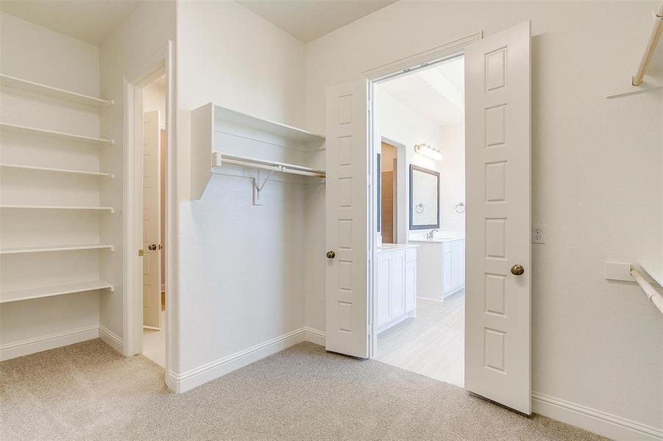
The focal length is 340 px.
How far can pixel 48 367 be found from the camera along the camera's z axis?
2.64 m

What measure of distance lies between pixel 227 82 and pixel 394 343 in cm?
270

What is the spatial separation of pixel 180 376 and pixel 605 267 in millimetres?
2642

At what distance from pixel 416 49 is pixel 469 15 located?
40 centimetres

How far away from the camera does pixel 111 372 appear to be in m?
2.57

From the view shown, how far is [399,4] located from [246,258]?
232cm

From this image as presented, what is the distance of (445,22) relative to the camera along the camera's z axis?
240 cm

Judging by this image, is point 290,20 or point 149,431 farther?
point 290,20

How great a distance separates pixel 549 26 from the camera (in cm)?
200

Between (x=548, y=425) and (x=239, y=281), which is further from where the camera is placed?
(x=239, y=281)

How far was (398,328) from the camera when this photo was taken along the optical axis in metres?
3.66

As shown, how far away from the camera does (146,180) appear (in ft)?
11.7

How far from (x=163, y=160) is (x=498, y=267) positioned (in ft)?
13.4

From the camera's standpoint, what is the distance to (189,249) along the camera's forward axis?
2348mm

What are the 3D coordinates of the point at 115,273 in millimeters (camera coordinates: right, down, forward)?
(-1936, 477, 3039)

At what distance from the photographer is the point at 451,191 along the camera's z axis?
620 centimetres

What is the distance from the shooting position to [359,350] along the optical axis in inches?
110

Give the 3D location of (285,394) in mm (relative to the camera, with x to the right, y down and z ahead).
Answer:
(-307, 1152, 2248)

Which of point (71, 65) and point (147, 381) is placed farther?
point (71, 65)

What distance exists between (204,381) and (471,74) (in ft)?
9.03

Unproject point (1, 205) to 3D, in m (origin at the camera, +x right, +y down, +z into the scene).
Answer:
(-2.44, -0.11, 2.52)

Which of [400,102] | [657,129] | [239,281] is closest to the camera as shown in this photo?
[657,129]

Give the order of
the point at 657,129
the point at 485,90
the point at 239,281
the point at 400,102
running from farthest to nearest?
the point at 400,102 > the point at 239,281 > the point at 485,90 > the point at 657,129
